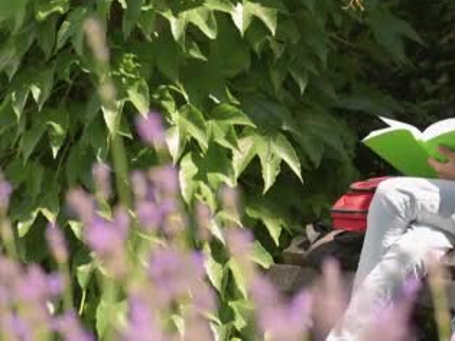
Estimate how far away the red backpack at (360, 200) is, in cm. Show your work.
Edges: (332, 229), (388, 178)
Actual size ≈ 18.9 cm
Apparent size = √((388 − 332)² + (229 − 178)²) = 76 px
Focal length ≈ 2900 px
Distance from the camera = focal length × actual size / apparent size = 2900 × 18.9 / 76 = 721.2 cm
